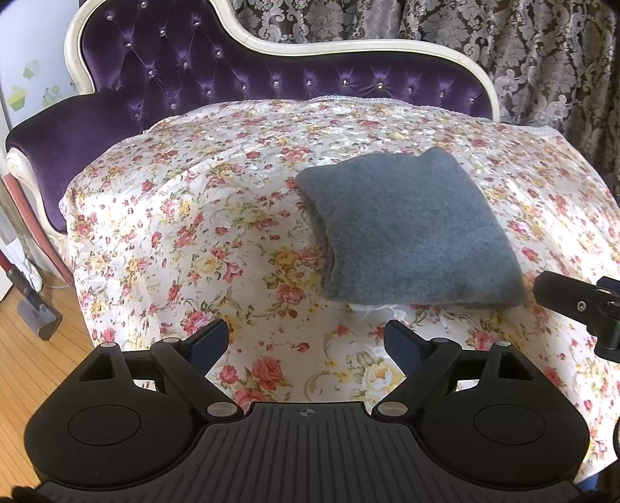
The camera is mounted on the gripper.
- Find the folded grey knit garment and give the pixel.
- column 411, row 228
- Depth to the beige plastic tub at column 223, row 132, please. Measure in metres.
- Beige plastic tub not found
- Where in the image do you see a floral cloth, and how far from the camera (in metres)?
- column 194, row 217, 0.354 metres
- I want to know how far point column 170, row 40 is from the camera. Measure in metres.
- 0.537 metres
